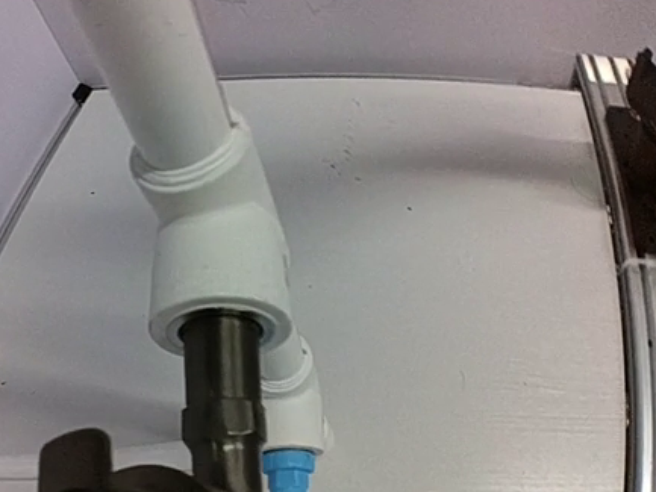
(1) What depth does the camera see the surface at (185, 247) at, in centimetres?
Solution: 12.2 centimetres
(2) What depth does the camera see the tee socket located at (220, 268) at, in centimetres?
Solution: 12.0 centimetres
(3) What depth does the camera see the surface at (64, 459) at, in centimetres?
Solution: 5.6 centimetres
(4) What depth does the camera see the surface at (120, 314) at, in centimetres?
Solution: 48.8 centimetres
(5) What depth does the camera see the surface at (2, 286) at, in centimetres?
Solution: 53.0 centimetres
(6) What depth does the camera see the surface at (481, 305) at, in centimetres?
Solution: 44.7 centimetres
